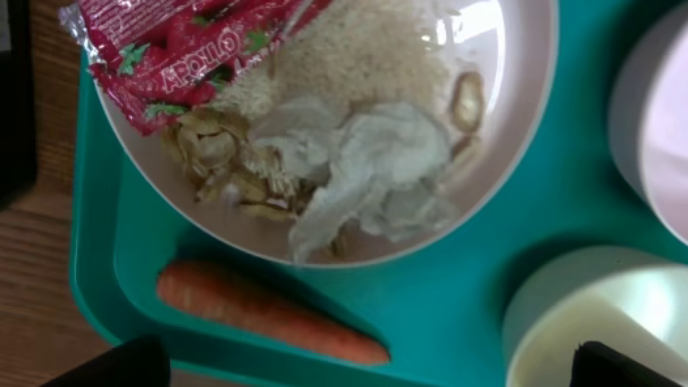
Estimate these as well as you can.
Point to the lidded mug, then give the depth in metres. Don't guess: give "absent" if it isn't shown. absent
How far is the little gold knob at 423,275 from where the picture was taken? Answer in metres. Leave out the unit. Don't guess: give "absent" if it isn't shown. absent
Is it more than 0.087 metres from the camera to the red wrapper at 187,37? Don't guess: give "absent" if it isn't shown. Yes.
